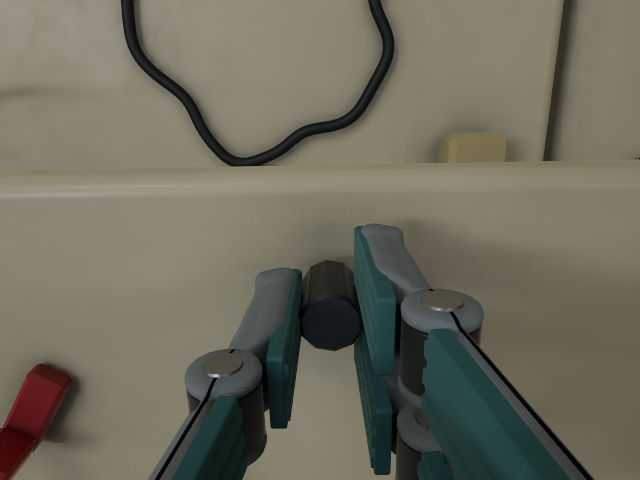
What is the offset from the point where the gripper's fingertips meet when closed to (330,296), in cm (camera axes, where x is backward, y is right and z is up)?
(0.2, 0.0, 0.8)

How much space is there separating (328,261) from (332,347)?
1.13 inches

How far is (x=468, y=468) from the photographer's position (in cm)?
6.9

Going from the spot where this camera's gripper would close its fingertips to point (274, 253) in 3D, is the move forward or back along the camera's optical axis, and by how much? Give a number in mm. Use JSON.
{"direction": "forward", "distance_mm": 36}

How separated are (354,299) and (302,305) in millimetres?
14

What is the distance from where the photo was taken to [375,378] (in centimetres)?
11.2

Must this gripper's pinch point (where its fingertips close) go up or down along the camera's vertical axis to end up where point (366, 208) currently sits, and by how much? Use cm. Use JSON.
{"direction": "up", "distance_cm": 3.3}

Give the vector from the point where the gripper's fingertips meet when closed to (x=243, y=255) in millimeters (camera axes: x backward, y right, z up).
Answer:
(-36, -29, 17)

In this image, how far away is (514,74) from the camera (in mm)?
330

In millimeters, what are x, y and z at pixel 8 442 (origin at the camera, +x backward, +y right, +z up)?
(-172, -112, -73)

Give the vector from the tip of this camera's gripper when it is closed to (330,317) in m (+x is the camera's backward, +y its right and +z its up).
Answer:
(0.001, 0.000, 0.002)

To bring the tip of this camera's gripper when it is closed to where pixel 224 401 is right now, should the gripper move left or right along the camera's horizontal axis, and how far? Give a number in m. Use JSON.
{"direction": "left", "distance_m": 0.019}

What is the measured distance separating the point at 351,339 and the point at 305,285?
22mm

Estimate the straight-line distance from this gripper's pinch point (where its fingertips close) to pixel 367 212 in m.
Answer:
0.046

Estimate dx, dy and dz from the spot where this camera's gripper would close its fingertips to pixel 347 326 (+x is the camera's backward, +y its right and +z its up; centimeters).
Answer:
(0.0, 0.5, -0.1)

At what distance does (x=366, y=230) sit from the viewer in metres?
0.130

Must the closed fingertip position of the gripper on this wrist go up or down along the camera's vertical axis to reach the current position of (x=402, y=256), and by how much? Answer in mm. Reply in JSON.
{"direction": "up", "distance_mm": 19}

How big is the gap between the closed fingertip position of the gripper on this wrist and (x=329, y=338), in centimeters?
0.5

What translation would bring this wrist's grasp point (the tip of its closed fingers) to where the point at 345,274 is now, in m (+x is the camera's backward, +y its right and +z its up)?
(-0.013, 0.005, 0.012)

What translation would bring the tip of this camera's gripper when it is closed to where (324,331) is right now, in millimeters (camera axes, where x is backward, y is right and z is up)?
(-1, -1, -2)
